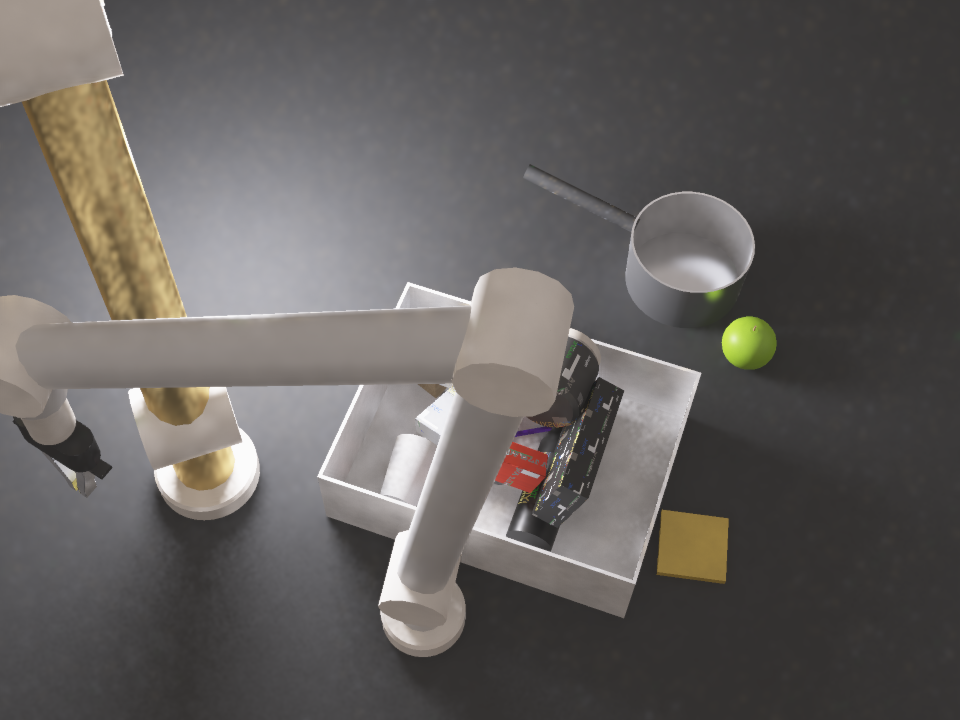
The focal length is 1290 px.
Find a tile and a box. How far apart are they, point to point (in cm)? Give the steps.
Tile: at (693, 546), depth ~ 163.3 cm
Box: at (578, 455), depth ~ 153.1 cm
Difference in the image plane ~ 19.7 cm
Depth difference = 163.3 - 153.1 = 10.2 cm
Total distance = sqrt(difference in the image plane**2 + depth difference**2) = sqrt(19.7**2 + 10.2**2) = 22.2 cm
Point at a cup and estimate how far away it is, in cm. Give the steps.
Location: (408, 468)
Opposite edges: (397, 499), (418, 436)
Apparent size = sqrt((418 - 397)**2 + (499 - 436)**2) = 66 px
Physical size ~ 8.5 cm
Distance from the camera = focal length * physical size / apparent size = 1290 * 8.5 / 66 = 166.1 cm
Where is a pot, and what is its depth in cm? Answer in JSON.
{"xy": [675, 251], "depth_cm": 186.8}
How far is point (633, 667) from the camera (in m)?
1.56
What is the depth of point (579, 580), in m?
1.54
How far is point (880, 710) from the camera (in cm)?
154.1
